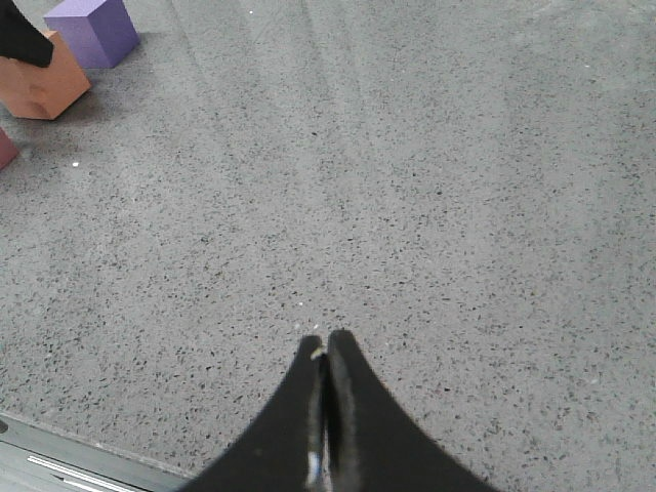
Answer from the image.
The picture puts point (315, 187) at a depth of 380 mm.
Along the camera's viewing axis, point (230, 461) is 67 mm out.
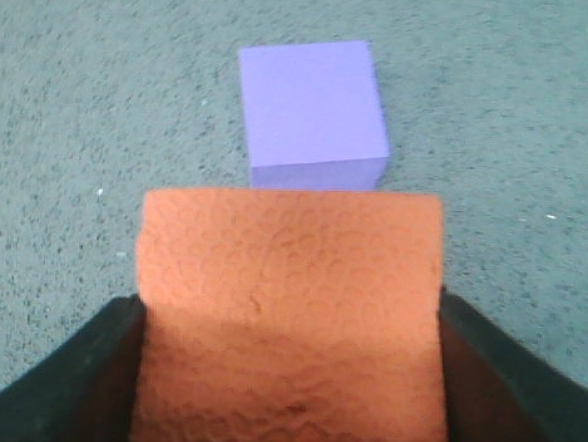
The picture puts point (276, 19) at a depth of 360 mm.
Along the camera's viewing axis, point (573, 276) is 318 mm out.
